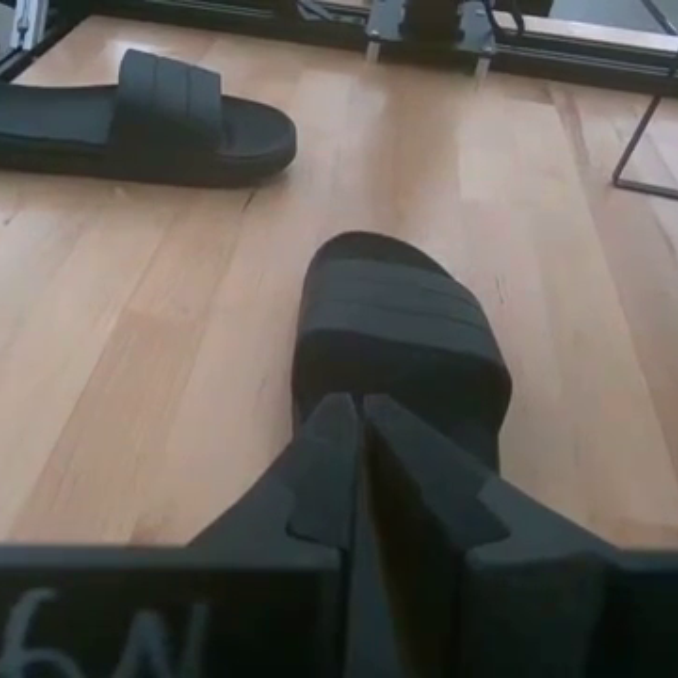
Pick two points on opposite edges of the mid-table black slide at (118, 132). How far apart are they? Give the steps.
Actual span ≈ 8.2 cm
Edge pixels: (114, 178), (126, 51)
Span in pixels = √((126 - 114)² + (178 - 51)²) = 128 px
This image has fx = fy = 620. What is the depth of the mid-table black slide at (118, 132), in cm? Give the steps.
Depth = focal length · actual span / span in pixels = 620 · 8.2 / 128 = 39.7 cm
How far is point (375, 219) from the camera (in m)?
0.408
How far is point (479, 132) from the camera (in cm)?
50.9
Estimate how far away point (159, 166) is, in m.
0.402
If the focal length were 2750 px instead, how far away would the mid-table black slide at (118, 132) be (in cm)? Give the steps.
Depth = focal length · actual span / span in pixels = 2750 · 8.2 / 128 = 176.2 cm
